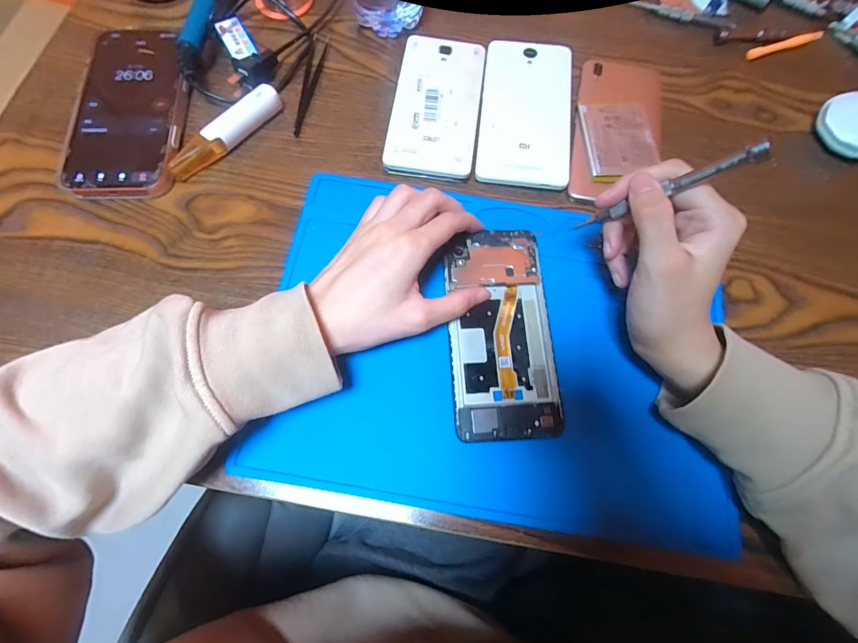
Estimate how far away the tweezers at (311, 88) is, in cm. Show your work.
Edge pixels: (314, 39), (296, 137)
Physical size parallel to the image plane ~ 8.7 cm
Size in the image = sqrt((314 - 296)**2 + (137 - 39)**2) = 100 px
Focal length ~ 390 px
Depth = focal length * physical size / size in the image = 390 * 8.7 / 100 = 33.9 cm
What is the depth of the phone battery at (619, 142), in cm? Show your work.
Edge pixels: (584, 143), (658, 143)
Physical size parallel to the image plane ~ 6.2 cm
Size in the image = 658 - 584 = 74 px
Depth = focal length * physical size / size in the image = 390 * 6.2 / 74 = 32.7 cm
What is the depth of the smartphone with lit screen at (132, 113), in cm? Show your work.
Edge pixels: (146, 30), (112, 197)
Physical size parallel to the image plane ~ 14.1 cm
Size in the image = sqrt((146 - 112)**2 + (197 - 30)**2) = 170 px
Depth = focal length * physical size / size in the image = 390 * 14.1 / 170 = 32.3 cm
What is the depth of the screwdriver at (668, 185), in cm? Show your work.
Edge pixels: (573, 229), (771, 146)
Physical size parallel to the image plane ~ 12.0 cm
Size in the image = sqrt((771 - 573)**2 + (229 - 146)**2) = 215 px
Depth = focal length * physical size / size in the image = 390 * 12.0 / 215 = 21.8 cm
